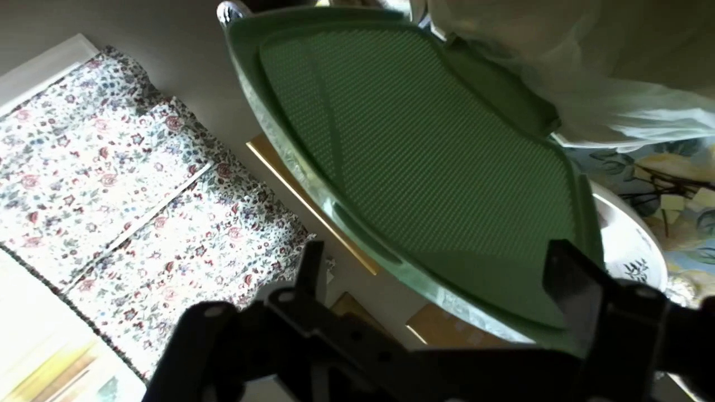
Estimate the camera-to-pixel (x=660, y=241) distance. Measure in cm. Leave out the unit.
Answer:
60.7
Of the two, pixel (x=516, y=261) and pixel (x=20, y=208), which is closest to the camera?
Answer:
pixel (x=516, y=261)
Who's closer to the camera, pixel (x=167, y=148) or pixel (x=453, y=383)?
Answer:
pixel (x=453, y=383)
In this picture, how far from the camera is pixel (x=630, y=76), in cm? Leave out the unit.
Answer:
28.4
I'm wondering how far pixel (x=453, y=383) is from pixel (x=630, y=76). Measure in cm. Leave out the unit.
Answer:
29.2
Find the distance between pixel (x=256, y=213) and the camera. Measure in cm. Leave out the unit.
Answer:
149.2
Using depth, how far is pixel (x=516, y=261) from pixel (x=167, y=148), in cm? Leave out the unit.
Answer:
143.8
